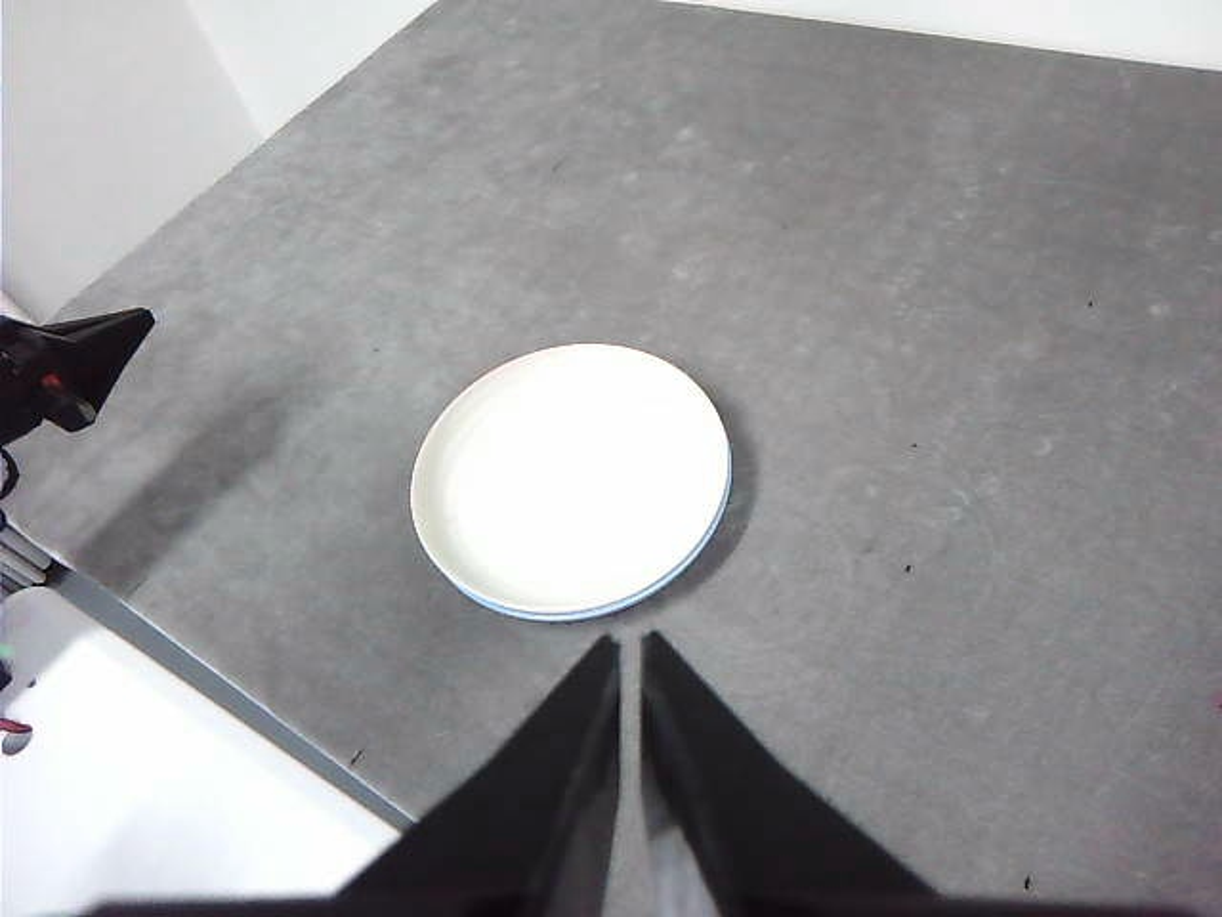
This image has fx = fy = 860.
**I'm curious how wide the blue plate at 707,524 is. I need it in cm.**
About 20.9 cm across.

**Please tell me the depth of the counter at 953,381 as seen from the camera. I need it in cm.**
55.6 cm, roughly.

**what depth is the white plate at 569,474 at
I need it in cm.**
Somewhere near 56.0 cm.

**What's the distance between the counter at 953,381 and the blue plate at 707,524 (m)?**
Best guess: 0.190 m.

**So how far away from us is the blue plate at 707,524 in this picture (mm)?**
It's 512 mm away.

